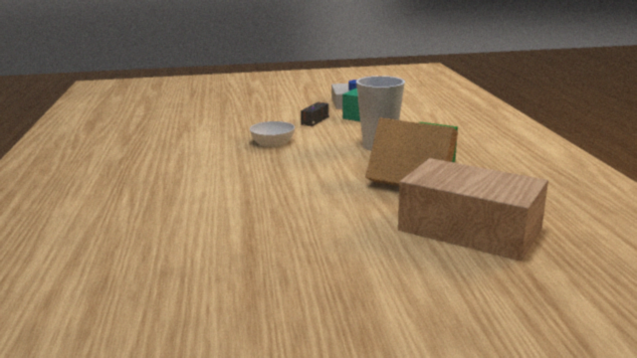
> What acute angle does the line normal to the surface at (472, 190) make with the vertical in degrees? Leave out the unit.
1
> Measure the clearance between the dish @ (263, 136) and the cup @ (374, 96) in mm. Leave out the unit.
115
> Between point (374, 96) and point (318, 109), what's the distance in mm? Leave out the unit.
206
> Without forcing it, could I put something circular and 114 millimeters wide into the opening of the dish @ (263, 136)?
nope
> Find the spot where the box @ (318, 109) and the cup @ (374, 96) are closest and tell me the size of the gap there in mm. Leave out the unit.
132
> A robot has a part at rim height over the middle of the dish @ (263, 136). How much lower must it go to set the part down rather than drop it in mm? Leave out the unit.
24
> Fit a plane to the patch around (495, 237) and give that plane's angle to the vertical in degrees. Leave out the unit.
0
